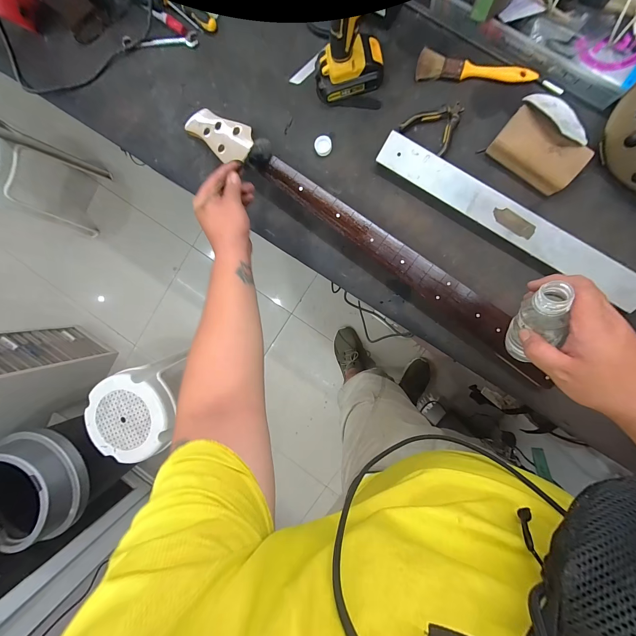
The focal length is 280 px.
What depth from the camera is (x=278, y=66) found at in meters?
0.522

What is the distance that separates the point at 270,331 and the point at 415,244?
936 mm

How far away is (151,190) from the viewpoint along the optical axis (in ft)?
4.245

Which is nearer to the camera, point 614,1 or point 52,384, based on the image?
point 614,1

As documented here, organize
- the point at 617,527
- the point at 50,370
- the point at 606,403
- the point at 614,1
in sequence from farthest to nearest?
the point at 50,370, the point at 614,1, the point at 606,403, the point at 617,527

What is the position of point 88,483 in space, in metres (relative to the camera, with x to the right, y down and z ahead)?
(-0.818, 0.590, 0.986)

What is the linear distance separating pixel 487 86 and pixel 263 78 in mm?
405

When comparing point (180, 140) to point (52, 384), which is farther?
point (52, 384)

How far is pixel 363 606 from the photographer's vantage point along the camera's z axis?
0.170 metres

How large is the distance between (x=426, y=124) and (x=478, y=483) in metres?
0.548

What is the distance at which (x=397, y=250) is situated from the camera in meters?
0.475

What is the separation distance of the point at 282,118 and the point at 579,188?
1.747 feet

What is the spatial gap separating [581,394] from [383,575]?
25.6 centimetres

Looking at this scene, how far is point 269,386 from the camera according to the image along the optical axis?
1331 millimetres

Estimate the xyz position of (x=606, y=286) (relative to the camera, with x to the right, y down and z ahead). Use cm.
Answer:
(46.2, -5.1, 44.3)

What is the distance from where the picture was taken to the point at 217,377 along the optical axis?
347mm

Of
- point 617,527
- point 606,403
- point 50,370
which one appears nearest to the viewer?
point 617,527

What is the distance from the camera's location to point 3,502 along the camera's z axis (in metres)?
0.950

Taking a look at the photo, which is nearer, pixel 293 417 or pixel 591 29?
pixel 591 29

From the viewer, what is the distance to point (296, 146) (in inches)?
20.63

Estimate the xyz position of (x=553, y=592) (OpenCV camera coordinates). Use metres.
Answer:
(0.131, 0.153, 0.154)

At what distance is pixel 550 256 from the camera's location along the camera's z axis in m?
0.449

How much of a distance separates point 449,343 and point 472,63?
48.0 centimetres
